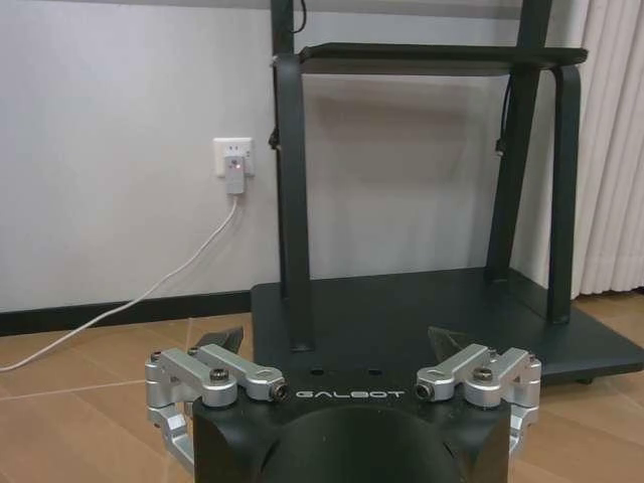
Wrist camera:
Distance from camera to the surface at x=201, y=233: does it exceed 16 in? Yes
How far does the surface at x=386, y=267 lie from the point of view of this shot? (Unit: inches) Roughly 41.5 in
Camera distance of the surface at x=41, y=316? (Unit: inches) Roughly 35.2 in
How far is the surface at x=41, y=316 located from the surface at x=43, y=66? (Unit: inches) Roughly 21.2 in
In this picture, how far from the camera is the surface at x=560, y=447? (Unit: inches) Roughly 23.7 in
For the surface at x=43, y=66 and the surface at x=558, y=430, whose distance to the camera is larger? The surface at x=43, y=66
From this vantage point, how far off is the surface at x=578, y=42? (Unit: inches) Roughly 31.9 in
